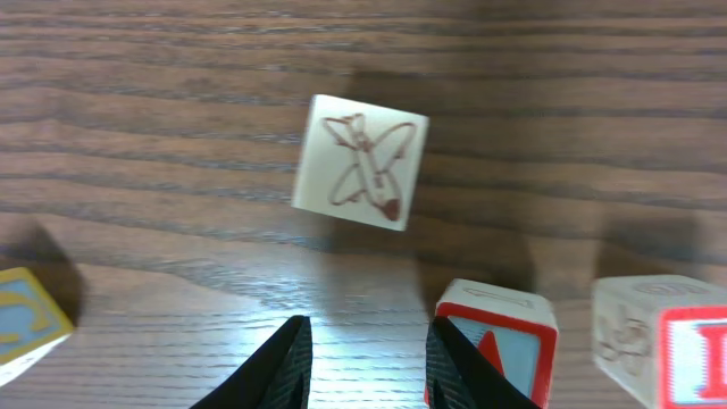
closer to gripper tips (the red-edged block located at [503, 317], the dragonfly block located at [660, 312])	the red-edged block
